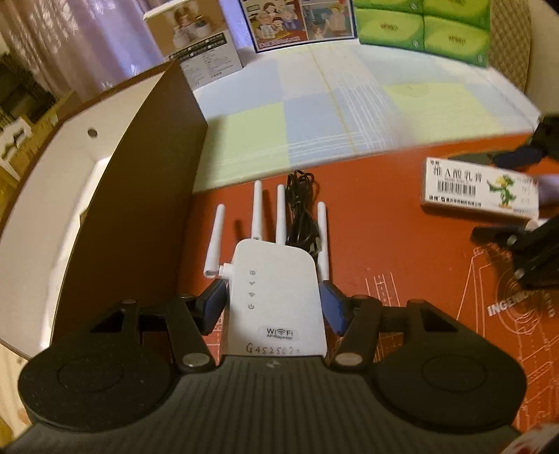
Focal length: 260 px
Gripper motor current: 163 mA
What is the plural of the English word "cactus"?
The plural of "cactus" is "cacti" or "cactuses".
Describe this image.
A dark gripper holds a white object with prongs and a black cable over a colourful tabletop, with an open box on the left and other packages around it.
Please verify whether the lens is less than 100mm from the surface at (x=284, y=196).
No.
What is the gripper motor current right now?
The gripper motor current is 163 mA.
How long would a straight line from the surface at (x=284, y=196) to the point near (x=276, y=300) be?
104mm.
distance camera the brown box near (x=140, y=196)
191mm.
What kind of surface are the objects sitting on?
A table with a colourful patterned covering
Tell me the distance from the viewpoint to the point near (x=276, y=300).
139mm.
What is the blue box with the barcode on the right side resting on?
The box with the barcode is actually mostly white, and it's resting on the reddish-orange part of the table covering.
